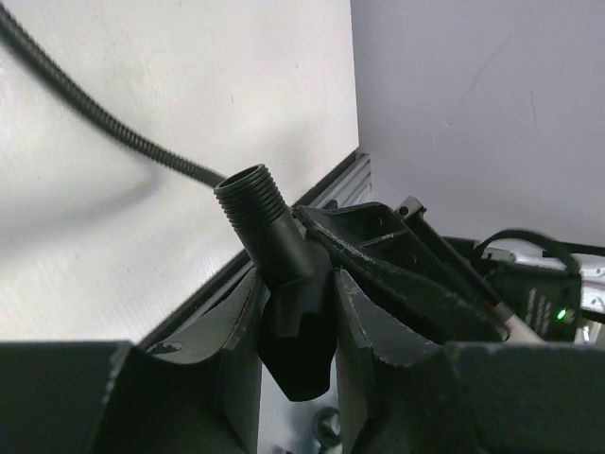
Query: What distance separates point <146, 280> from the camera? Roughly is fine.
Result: 33 cm
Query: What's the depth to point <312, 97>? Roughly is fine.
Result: 56 cm
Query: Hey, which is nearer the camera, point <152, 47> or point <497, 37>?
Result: point <152, 47>
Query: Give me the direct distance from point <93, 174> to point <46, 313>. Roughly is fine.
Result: 10 cm
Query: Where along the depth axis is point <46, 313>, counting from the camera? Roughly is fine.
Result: 26 cm
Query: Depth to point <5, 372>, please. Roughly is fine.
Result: 3 cm
